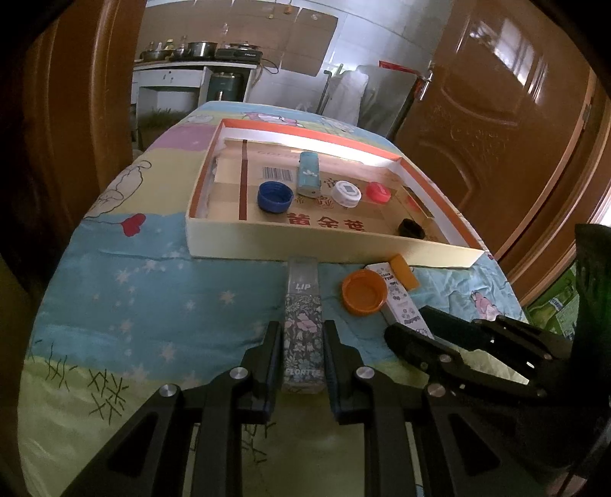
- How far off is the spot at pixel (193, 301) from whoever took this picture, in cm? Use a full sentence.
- From the viewpoint of this photo, the spot at pixel (193, 301) is 12.3 centimetres away.
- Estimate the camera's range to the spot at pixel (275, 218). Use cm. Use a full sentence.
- The camera sees the spot at pixel (275, 218) at a depth of 18.9 centimetres.
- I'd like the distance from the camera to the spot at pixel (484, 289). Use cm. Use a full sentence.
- Measured from the camera, the spot at pixel (484, 289) is 22.3 centimetres away.
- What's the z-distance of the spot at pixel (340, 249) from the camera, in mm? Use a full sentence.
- From where the picture was taken, the spot at pixel (340, 249) is about 163 millimetres away.
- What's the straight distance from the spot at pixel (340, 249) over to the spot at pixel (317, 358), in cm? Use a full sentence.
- Measured point to point, the spot at pixel (340, 249) and the spot at pixel (317, 358) are 8.3 centimetres apart.
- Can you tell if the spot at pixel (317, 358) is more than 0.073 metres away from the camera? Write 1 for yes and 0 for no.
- 1
